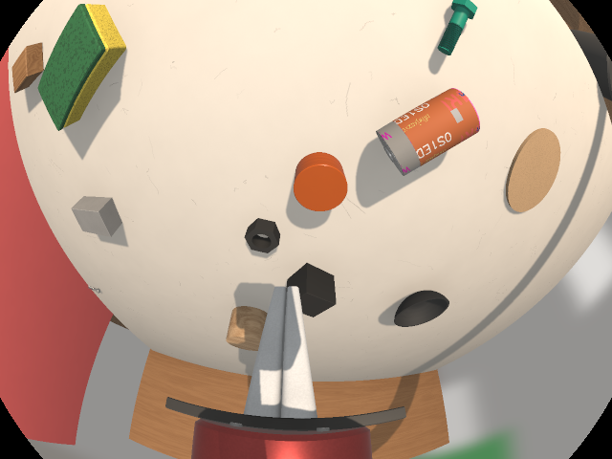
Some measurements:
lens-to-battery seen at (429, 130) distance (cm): 9.7
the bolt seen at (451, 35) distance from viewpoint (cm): 7.0
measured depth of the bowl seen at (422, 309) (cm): 27.3
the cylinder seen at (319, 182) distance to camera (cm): 13.1
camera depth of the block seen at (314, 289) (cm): 19.5
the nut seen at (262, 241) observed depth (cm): 18.9
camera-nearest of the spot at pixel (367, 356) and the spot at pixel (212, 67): spot at pixel (212, 67)
